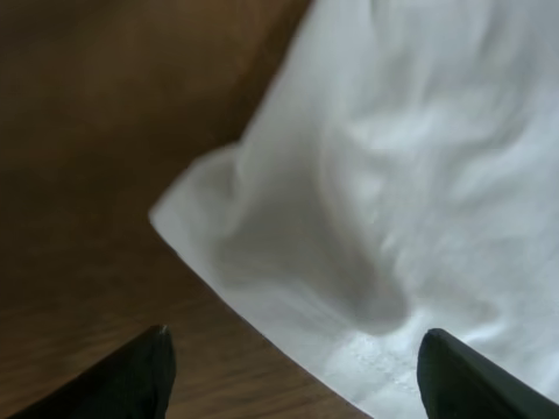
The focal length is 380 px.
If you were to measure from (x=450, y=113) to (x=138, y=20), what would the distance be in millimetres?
106

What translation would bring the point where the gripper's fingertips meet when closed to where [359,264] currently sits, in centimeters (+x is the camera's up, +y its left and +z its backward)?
(1.7, -2.2, -2.6)

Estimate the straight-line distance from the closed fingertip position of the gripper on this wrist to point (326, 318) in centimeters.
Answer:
2.8

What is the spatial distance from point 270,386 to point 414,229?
0.228 ft

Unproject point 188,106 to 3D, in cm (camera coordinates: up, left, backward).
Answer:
(3.4, 3.0, -12.6)

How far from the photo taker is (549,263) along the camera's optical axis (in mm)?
116

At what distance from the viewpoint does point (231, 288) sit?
0.12 m

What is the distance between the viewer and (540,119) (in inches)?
4.52

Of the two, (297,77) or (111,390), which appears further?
(297,77)

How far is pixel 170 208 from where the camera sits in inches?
4.95

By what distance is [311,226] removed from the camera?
0.12 m

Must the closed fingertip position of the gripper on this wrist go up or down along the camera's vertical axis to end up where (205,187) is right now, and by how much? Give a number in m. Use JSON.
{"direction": "up", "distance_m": 0.041}

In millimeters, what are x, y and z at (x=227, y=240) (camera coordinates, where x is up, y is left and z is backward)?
(-10, 17, -124)

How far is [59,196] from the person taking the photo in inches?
5.09

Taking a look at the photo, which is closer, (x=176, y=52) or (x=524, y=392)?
(x=524, y=392)

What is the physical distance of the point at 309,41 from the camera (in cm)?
11.7

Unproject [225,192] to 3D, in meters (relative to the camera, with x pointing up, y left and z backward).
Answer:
(0.005, 0.017, -0.124)

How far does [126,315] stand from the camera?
12.8 centimetres

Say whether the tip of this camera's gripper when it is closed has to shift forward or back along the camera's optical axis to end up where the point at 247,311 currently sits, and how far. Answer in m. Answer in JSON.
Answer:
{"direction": "forward", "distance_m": 0.030}

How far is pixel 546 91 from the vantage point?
4.49 inches

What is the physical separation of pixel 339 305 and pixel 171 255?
57 millimetres

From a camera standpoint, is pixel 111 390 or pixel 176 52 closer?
pixel 111 390

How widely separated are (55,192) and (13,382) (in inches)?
2.61

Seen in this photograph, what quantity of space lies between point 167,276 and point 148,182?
0.104 ft

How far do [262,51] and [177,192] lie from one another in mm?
54
